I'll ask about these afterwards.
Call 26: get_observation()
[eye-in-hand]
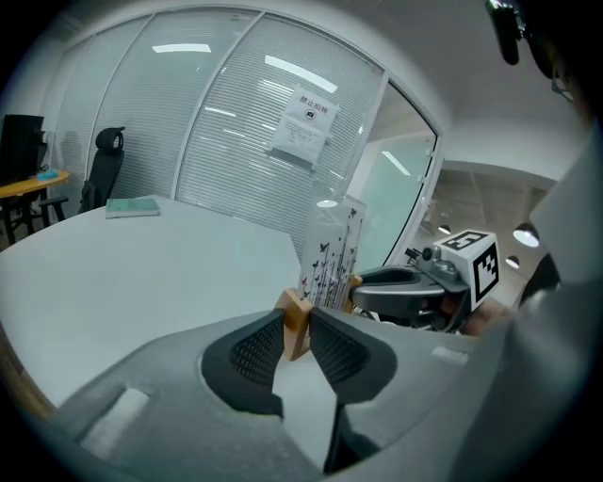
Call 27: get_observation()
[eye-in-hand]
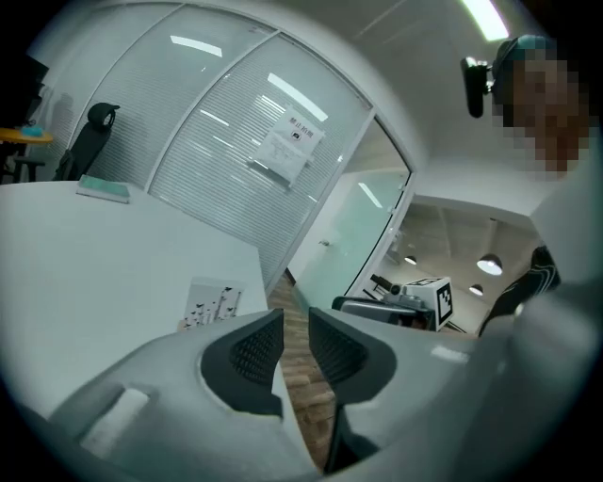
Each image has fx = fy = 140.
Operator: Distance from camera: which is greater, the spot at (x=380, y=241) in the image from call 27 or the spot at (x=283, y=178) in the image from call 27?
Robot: spot at (x=380, y=241) in the image from call 27
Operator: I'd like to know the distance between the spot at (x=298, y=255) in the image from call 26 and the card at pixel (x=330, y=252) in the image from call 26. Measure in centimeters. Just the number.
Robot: 102.5
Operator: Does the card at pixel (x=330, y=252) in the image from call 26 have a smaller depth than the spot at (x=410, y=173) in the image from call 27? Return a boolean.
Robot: True
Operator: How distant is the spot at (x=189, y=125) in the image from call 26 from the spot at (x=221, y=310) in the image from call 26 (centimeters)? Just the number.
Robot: 106.4
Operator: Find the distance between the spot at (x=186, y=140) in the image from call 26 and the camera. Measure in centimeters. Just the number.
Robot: 63.8
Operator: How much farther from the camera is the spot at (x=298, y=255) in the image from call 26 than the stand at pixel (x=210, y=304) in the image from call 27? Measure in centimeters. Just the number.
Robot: 96.1
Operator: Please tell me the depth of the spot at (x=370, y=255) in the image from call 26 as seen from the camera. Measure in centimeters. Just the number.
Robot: 167.8
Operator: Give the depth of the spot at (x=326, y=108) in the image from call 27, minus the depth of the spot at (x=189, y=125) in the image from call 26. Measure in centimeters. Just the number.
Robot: 26.3
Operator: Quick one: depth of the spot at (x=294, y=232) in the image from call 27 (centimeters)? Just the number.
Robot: 108.0
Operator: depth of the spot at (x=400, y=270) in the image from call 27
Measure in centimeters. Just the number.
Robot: 504.7
